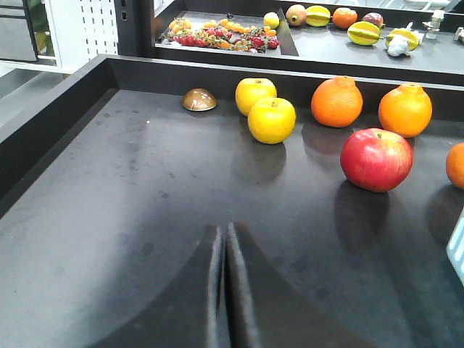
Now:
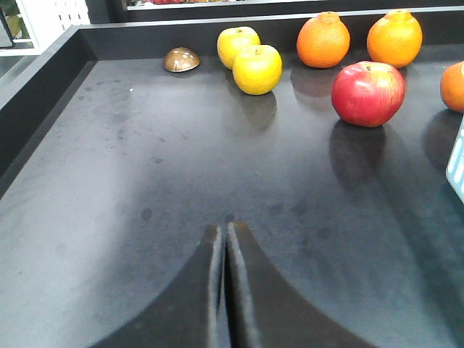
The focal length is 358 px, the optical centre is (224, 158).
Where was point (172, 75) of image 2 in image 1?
[188, 113]
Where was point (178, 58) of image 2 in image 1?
[197, 98]
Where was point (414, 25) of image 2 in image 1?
[425, 99]
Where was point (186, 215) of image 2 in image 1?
[187, 255]
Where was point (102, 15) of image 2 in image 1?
[131, 48]
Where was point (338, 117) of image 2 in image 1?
[345, 178]
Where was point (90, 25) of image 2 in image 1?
[118, 56]
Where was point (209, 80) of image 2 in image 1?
[224, 123]
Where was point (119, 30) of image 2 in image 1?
[144, 65]
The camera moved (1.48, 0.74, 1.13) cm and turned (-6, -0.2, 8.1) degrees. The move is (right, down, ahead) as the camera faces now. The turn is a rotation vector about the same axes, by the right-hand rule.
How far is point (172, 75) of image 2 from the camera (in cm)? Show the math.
In image 1: (188, 113)
Lens distortion: small
Without the rotation = (188, 113) rotated by (6, 0.2, -8.1) degrees = (180, 80)
Shift in x = 180 - 172 = 8 px, too small to triangulate
Estimated depth ≈ 70.3 cm
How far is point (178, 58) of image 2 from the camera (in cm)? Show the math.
In image 1: (197, 98)
Lens distortion: small
Without the rotation = (197, 98) rotated by (6, 0.2, -8.1) degrees = (187, 63)
Shift in x = 187 - 178 = 9 px, too small to triangulate
Estimated depth ≈ 70.8 cm
